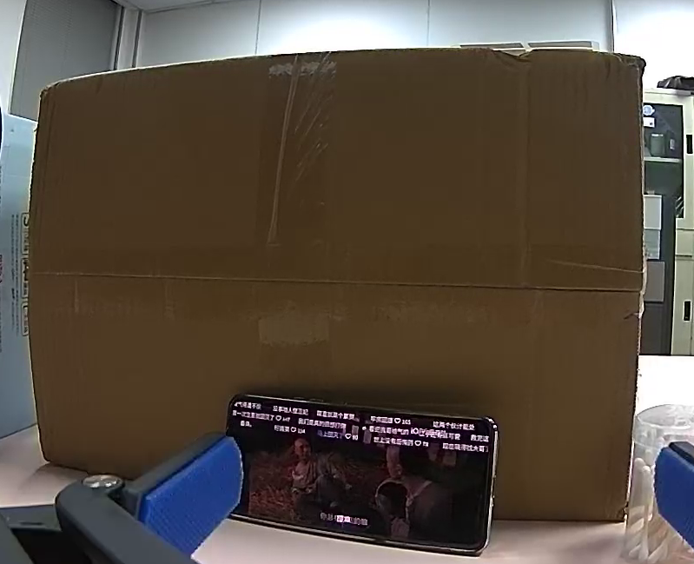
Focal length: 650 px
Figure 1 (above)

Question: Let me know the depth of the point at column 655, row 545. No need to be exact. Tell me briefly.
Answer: Approximately 286 mm.

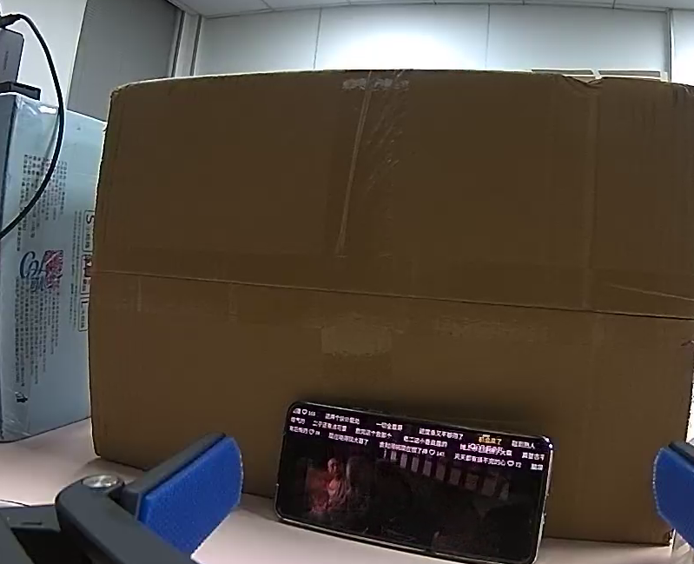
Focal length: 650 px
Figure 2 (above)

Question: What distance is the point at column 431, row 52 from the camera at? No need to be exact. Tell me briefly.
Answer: Roughly 4032 mm.

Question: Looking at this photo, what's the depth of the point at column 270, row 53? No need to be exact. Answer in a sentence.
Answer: I'd say 4415 mm.

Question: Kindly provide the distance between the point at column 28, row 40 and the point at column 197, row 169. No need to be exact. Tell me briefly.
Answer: roughly 3365 mm

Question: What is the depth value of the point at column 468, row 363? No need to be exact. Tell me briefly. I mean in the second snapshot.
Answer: 367 mm or so.

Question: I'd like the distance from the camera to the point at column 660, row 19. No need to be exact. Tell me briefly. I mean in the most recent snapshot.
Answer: Somewhere near 3552 mm.

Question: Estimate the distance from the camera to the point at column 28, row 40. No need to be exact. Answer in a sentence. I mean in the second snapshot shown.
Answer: I'd estimate 3071 mm.

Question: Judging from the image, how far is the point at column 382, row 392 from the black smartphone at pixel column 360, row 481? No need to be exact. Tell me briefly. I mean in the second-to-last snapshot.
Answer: Roughly 54 mm in a straight line.

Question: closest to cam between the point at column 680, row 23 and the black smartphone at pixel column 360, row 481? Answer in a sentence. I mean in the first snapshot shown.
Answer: The black smartphone at pixel column 360, row 481 is the nearer one.

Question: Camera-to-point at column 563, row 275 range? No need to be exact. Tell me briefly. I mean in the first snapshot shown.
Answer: Roughly 342 mm from the viewpoint.

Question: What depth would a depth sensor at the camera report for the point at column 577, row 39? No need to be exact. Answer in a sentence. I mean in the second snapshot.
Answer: It's about 3728 mm away.

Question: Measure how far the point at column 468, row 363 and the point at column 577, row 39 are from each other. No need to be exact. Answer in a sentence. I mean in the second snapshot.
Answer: They're about 3957 mm apart.

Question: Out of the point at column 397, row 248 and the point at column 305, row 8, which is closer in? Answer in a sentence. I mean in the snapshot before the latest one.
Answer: That's the point at column 397, row 248.

